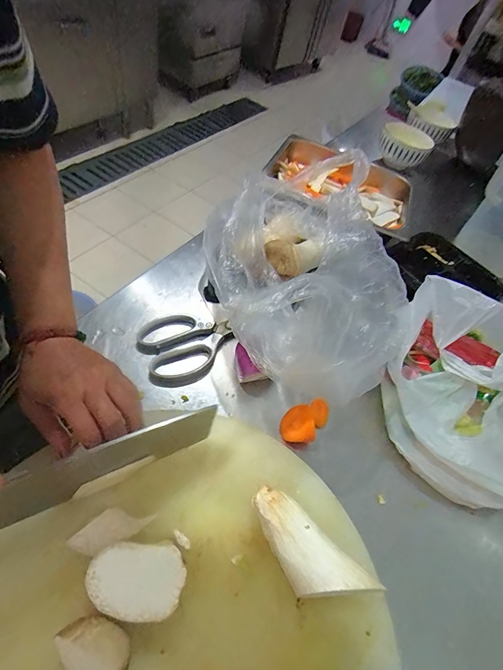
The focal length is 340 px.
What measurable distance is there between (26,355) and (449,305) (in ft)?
1.61

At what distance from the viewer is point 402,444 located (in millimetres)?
444

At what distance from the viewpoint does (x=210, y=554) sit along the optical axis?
0.33 meters

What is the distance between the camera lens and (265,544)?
0.34 metres

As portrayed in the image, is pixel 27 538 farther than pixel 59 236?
No

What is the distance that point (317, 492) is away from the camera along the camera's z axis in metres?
0.38

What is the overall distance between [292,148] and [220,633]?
0.93m

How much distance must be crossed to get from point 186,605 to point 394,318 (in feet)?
1.21

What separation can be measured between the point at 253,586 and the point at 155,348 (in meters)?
0.30

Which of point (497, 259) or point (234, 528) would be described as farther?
point (497, 259)

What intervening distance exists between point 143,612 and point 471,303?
472mm

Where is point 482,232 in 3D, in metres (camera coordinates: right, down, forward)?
(0.709, -0.314, 1.036)

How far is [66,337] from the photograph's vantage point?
1.117 ft

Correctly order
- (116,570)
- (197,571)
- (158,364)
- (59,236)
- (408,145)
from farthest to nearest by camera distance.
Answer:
(408,145) → (158,364) → (59,236) → (197,571) → (116,570)

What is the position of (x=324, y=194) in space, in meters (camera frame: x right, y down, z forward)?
(0.153, -0.294, 0.709)

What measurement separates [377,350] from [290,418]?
0.448ft

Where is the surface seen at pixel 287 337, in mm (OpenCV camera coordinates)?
(42, 3, 396)

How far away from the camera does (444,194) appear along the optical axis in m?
1.02

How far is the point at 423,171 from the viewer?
0.96m

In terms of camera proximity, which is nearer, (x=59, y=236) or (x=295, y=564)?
(x=295, y=564)

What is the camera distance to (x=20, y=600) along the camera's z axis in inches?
11.19

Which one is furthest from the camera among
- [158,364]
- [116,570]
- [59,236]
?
[158,364]

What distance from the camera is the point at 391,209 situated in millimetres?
755
